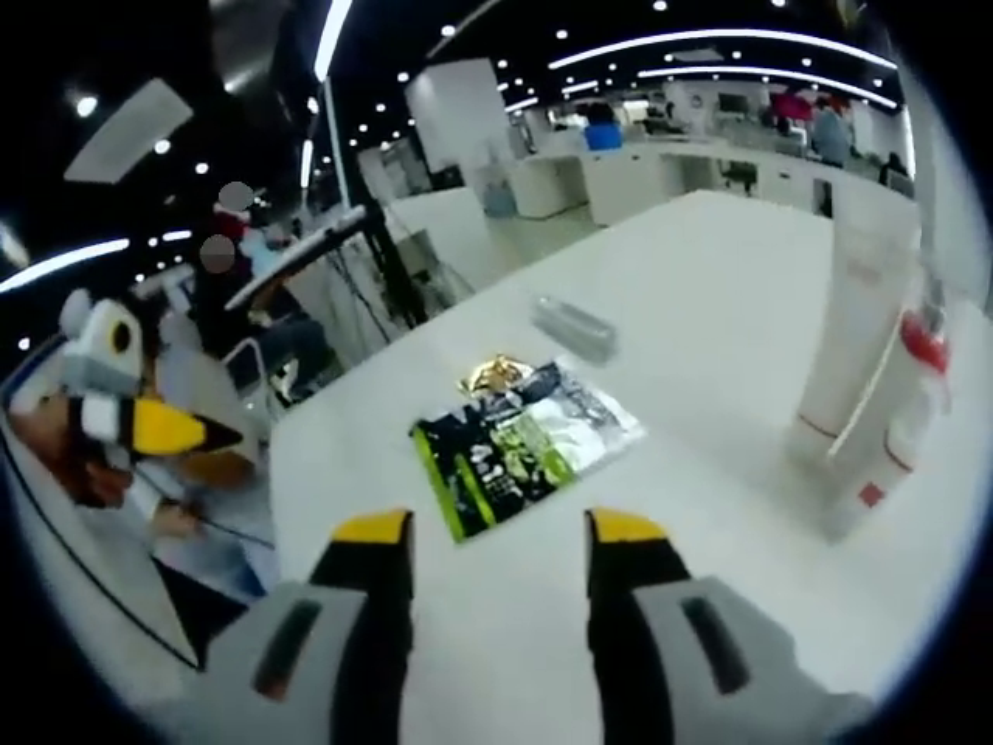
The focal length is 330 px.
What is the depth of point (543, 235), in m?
3.005
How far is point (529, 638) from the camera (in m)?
0.135
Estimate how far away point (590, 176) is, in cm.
247.6
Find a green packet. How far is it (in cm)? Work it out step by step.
Pixel: (508, 449)
Edge pixels: (431, 484), (616, 403)
Size in the image = √((616 − 431)² + (484 − 403)²) = 202 px
Actual size ≈ 16.1 cm
Depth = focal length × actual size / size in the image = 330 × 16.1 / 202 = 26.3 cm
